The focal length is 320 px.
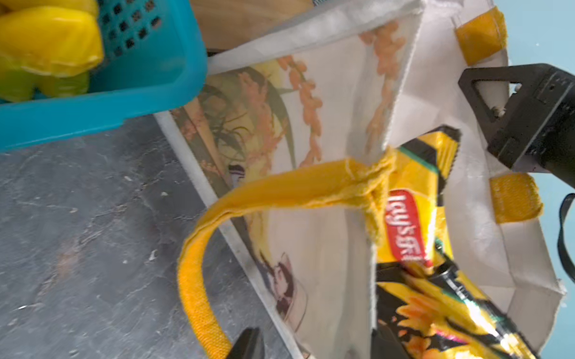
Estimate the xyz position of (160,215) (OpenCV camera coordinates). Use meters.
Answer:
(-0.103, 0.027, 0.277)

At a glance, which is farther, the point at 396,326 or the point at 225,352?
the point at 225,352

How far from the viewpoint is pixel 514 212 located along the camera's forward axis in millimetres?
252

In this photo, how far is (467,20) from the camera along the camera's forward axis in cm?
23.1

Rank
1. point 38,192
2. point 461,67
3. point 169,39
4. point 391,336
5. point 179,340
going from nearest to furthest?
point 391,336
point 169,39
point 38,192
point 461,67
point 179,340

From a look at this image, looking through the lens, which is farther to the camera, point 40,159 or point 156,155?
point 156,155

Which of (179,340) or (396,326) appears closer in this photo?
(396,326)

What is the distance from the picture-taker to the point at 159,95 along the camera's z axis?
0.179m

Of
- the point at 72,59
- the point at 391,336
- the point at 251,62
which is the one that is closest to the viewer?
the point at 391,336

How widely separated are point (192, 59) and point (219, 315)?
208mm

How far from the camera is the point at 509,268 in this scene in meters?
0.270

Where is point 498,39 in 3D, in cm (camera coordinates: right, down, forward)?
(16.3, -10.1, 22.8)

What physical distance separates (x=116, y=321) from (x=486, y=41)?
0.338 m

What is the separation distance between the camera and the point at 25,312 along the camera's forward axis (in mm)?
212

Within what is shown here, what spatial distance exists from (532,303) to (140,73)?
34.8cm

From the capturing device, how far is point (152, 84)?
21.0cm

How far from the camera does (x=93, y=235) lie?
24.2cm

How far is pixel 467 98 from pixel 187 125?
0.236 meters

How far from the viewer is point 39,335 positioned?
0.705 ft

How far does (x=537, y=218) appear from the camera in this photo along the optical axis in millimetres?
247

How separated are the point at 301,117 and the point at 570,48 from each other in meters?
0.421

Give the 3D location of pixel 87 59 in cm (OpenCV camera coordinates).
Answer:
(-9.3, -5.3, 15.7)
